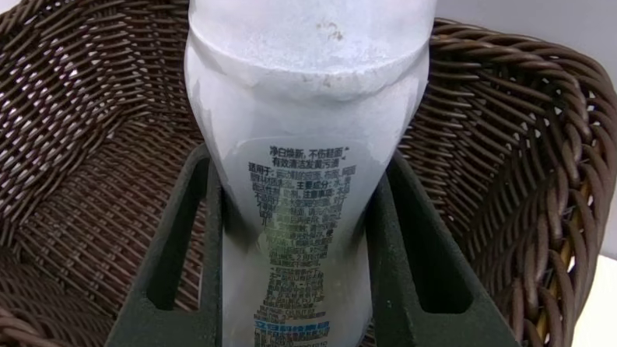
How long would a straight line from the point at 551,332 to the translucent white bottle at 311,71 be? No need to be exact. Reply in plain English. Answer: About 100 millimeters, straight-line.
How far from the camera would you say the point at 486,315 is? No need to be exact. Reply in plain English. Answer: The depth is 78 millimeters.
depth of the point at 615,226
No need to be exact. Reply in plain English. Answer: Approximately 250 millimeters.
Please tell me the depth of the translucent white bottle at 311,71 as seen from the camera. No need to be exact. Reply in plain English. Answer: The depth is 75 millimeters.
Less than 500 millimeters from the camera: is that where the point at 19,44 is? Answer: Yes
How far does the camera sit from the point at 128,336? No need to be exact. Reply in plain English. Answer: Close to 70 millimeters.
